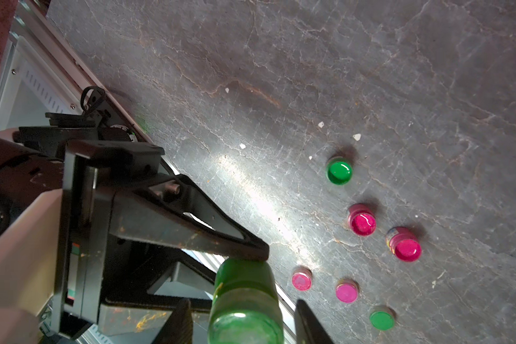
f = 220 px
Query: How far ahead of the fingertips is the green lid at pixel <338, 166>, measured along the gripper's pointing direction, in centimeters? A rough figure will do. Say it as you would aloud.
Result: Twenty centimetres.
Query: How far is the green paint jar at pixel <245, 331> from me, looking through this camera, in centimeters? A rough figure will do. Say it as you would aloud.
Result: Nine centimetres.
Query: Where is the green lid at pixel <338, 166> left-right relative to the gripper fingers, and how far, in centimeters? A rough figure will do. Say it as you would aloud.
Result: Twelve centimetres to the right.
